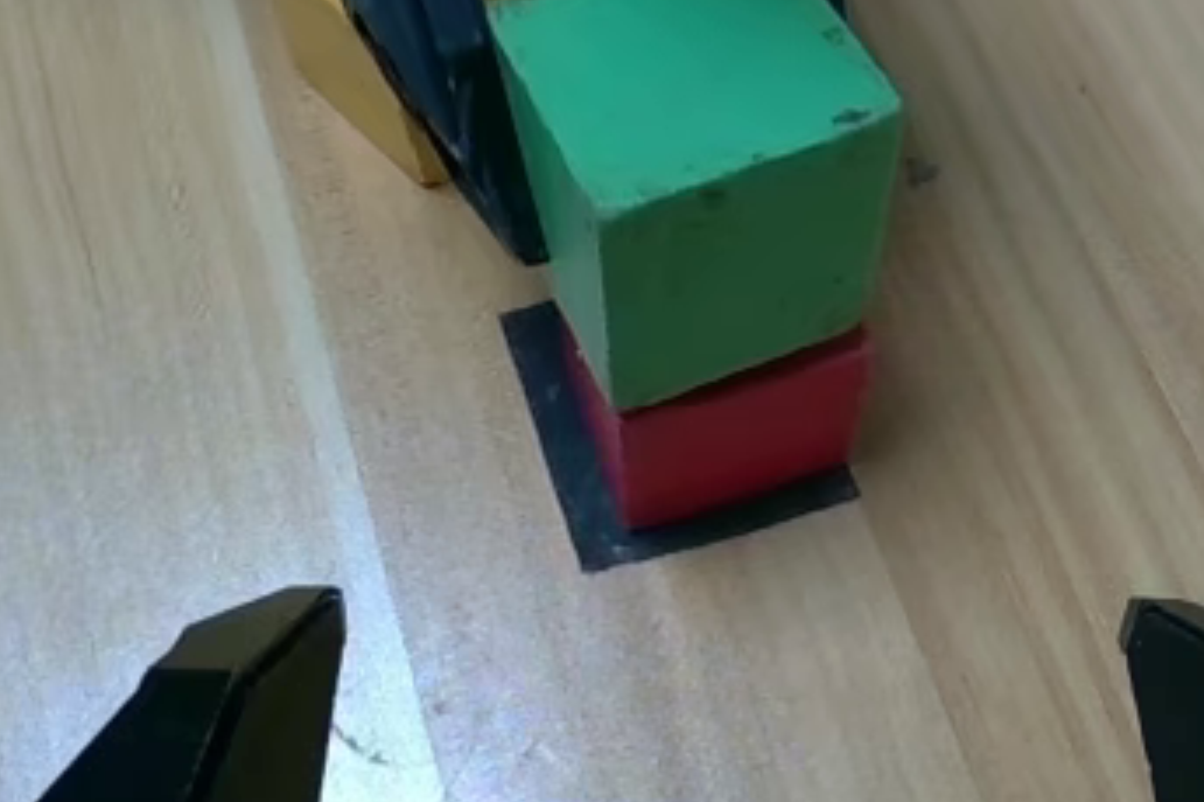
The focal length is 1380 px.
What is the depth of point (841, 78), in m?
0.174
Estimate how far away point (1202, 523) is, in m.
0.233
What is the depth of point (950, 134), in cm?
26.9
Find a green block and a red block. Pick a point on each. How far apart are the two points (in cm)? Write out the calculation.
Green block: at (691, 106), depth ≈ 17.3 cm
Red block: at (726, 422), depth ≈ 21.5 cm
Difference across the image ≈ 3.6 cm
Depth difference = 21.5 - 17.3 = 4.2 cm
Distance = √(difference across the image² + depth difference²) = √(3.6² + 4.2²) = 5.5 cm
